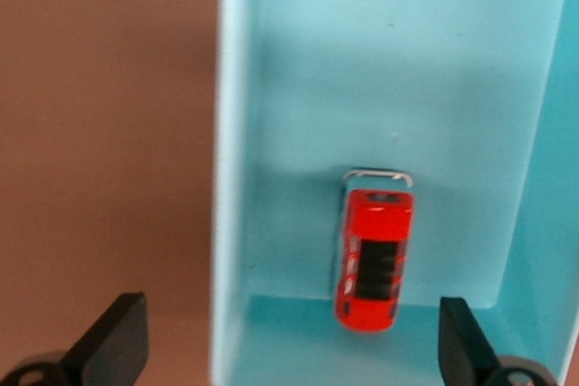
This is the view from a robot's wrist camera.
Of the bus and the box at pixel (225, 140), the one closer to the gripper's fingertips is the box.
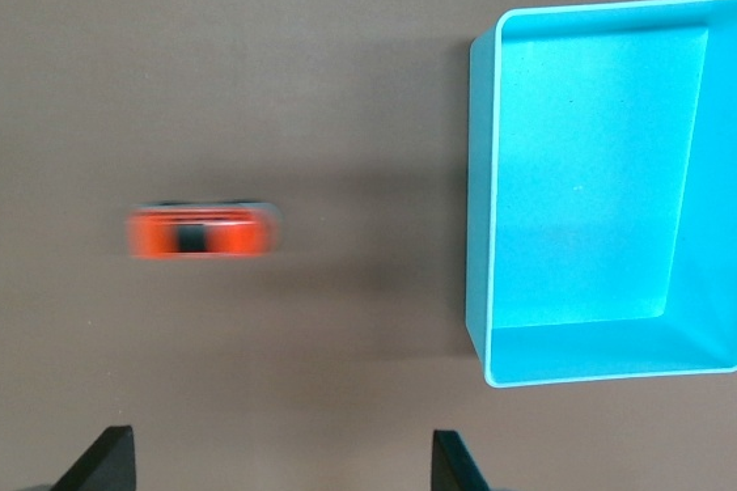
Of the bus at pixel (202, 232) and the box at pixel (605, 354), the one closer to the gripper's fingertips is the bus.
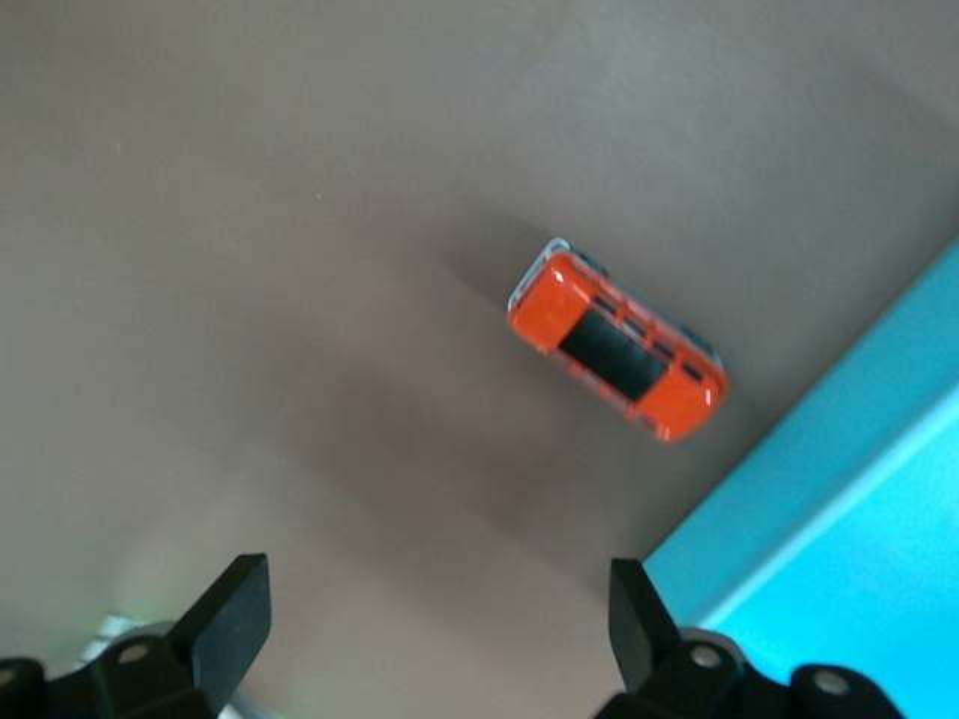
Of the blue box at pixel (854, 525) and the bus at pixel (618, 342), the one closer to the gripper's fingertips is the bus.
